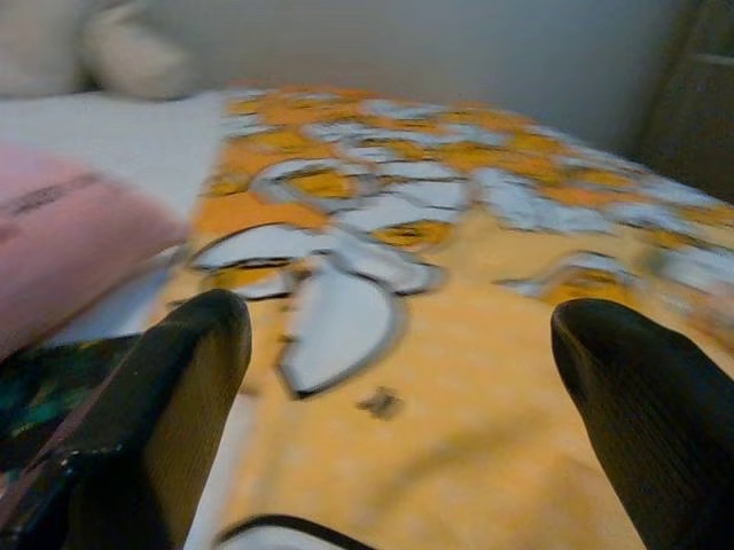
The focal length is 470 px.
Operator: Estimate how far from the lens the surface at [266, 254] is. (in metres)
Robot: 0.475 m
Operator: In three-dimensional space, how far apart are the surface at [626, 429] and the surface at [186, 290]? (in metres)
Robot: 0.385 m
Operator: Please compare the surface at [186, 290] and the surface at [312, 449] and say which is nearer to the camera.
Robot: The surface at [312, 449]
